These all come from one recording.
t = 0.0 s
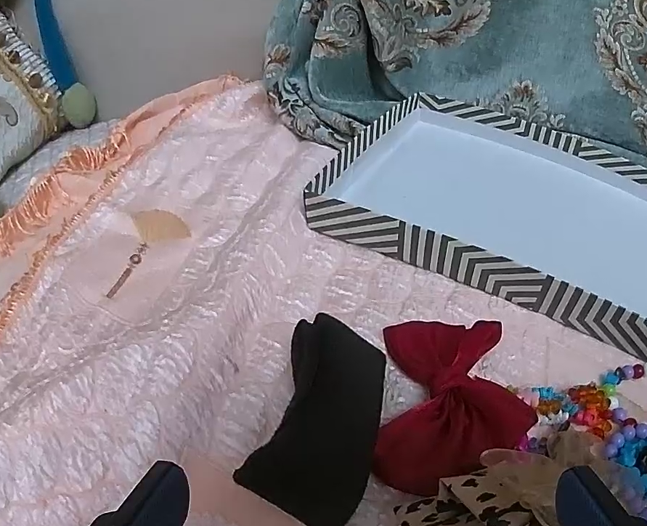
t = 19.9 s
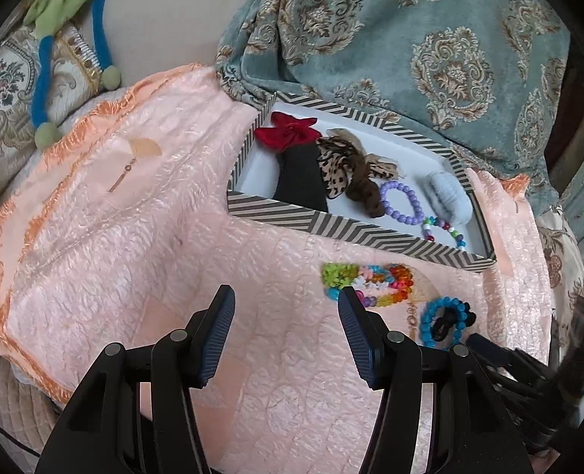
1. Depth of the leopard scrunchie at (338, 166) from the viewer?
The leopard scrunchie at (338, 166) sits about 24.4 cm away.
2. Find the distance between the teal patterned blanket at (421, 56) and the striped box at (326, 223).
Estimated: 41.5 cm.
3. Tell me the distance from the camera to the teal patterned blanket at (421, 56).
It's about 29.9 cm away.
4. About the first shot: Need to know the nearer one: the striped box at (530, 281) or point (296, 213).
The nearer one is the striped box at (530, 281).
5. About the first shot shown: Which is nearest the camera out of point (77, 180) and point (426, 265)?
That's point (426, 265).
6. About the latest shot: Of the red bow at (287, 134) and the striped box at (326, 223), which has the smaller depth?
Closer: the striped box
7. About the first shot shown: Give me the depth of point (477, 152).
It's roughly 43.0 cm from the lens.
